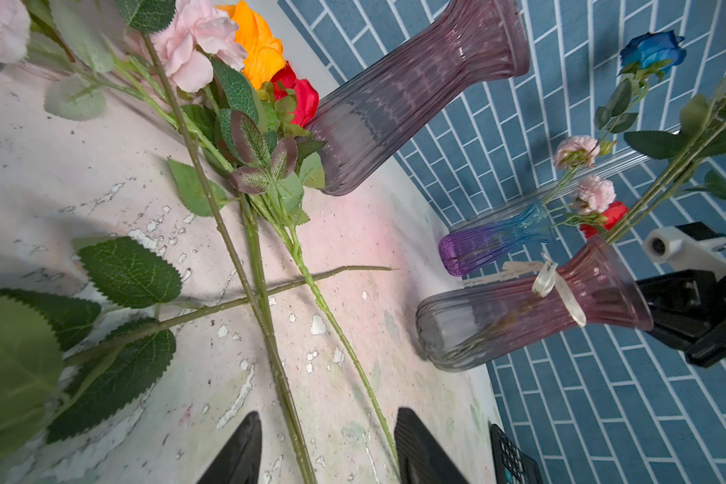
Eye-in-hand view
A tight bounding box around the vase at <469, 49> must grow to also include the pink rose at <203, 26>. Which side edge has to be pushed outward, the left or right one?
A: right
B: left
B

To shift a zoomed-in viewing window from the vase over to the leaf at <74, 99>, would the window move right or left?
A: right
B: left
B

Ranking the objects by how close they appear to the image's bottom edge, closest first, does the leaf rank above the pink rose at <203, 26>?
A: no
B: yes
B

If a reach ended at the leaf instead of the pink rose at <203, 26>, which way must the arm go to fix it, left or right?
A: left
B: right
B

If a waterline drawn on the image rose steadily from its bottom edge, which of the pink rose at <203, 26> or the leaf would it reach first?
A: the leaf
B: the pink rose
A

